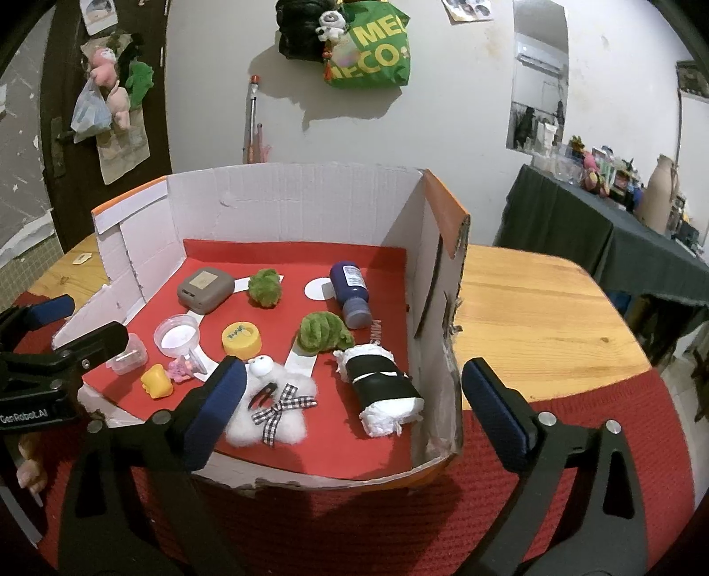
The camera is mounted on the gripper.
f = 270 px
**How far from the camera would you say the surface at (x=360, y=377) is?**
0.143 meters.

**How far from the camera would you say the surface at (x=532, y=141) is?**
0.913 meters.

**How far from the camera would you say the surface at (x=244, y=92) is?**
0.992 meters.

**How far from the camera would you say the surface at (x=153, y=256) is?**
0.239 meters.

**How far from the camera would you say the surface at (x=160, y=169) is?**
1.170 meters.

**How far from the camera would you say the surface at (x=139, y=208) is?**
0.205 meters.

